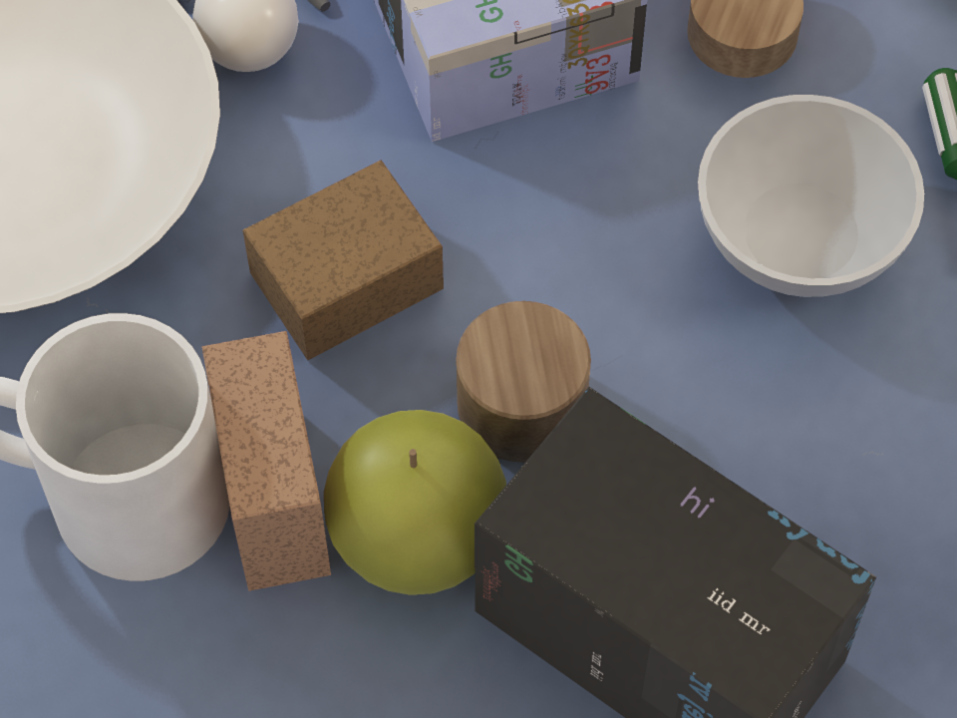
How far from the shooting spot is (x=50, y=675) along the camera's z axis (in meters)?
0.854

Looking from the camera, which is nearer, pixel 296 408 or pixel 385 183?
pixel 296 408

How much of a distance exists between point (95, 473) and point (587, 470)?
0.653ft

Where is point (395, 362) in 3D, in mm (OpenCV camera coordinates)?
(-32, 1, 915)

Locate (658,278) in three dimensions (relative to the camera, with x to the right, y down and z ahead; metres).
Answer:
(0.071, -0.032, 0.932)

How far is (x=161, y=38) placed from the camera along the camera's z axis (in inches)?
37.74

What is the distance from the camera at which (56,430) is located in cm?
86.1

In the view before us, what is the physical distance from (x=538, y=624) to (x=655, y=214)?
0.196 metres

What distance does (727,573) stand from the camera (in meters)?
0.787

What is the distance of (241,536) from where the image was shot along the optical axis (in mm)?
826

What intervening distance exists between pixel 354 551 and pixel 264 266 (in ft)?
0.421

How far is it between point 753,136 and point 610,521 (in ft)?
0.687

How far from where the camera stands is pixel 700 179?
91.1 cm

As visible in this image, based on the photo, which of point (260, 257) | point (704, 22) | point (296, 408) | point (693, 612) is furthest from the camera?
point (704, 22)

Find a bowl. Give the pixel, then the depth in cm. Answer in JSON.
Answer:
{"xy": [809, 194], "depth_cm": 94.6}

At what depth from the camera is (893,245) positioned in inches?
35.96

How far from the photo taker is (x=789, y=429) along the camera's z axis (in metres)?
0.900

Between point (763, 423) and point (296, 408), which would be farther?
point (763, 423)
